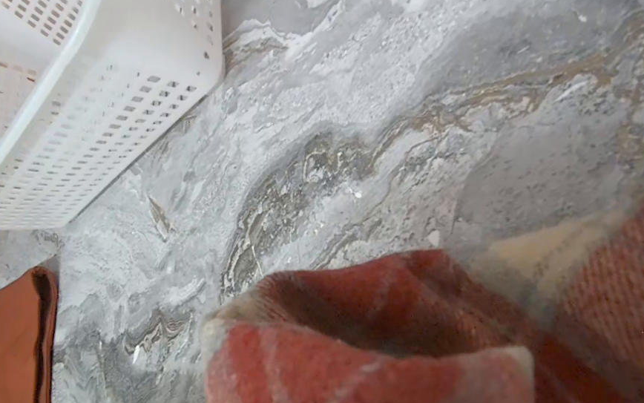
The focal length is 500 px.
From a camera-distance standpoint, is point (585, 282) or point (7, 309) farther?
point (7, 309)

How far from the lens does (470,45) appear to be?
0.218m

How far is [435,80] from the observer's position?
0.226 metres

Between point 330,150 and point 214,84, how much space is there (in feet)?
0.415

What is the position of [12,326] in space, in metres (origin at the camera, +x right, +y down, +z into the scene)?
(-0.354, 0.133, 0.540)

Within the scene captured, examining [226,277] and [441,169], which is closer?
[441,169]

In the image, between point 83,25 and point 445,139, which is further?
point 83,25

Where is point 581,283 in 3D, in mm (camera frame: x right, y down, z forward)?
(74, 22, 145)

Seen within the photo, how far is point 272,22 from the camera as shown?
33.4 cm

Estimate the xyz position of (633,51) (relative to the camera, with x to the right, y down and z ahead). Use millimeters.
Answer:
(100, -44, 172)

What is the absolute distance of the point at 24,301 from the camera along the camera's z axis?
1.728 feet

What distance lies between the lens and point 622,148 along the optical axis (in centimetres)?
16.5

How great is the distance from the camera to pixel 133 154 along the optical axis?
1.312 ft

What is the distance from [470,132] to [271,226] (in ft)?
0.400

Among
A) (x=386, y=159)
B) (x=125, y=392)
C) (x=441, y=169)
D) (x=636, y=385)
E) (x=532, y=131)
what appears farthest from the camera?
(x=125, y=392)

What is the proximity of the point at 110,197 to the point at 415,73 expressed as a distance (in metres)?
0.335

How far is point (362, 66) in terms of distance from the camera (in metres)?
0.261

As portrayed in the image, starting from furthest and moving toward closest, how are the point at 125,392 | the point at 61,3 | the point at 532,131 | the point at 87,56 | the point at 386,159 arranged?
the point at 61,3 → the point at 125,392 → the point at 87,56 → the point at 386,159 → the point at 532,131

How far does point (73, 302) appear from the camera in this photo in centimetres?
46.7

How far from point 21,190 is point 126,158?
8.5 centimetres

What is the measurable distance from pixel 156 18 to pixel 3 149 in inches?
5.29

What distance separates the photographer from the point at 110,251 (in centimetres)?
43.3

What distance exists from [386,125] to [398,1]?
0.060 m
